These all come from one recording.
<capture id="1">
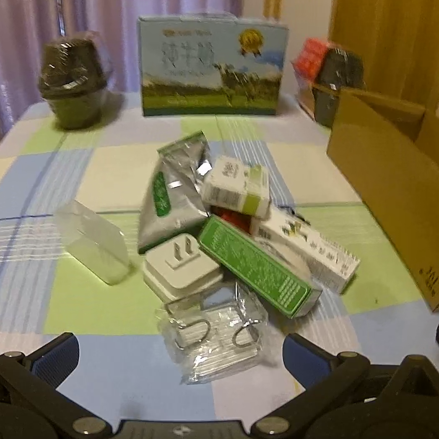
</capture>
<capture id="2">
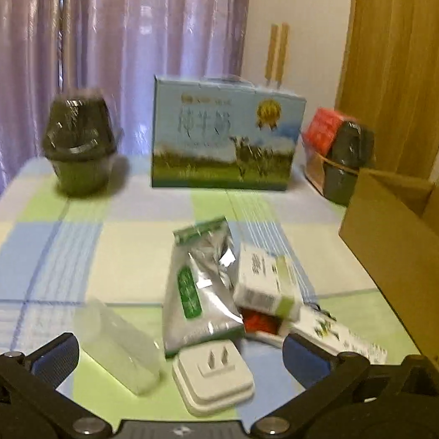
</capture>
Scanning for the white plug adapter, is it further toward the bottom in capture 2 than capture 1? yes
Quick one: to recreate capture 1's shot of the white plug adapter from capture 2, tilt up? no
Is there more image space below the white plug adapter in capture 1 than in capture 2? yes
